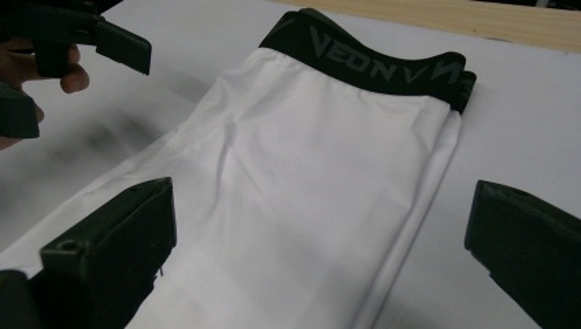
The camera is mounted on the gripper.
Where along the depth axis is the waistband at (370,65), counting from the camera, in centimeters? 21.0cm
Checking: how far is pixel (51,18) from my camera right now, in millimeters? 190mm
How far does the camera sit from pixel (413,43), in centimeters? 25.7cm
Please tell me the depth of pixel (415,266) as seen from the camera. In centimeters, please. 14.4cm
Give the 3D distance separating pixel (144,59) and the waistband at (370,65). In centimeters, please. 16.3cm
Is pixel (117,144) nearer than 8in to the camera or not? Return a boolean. false
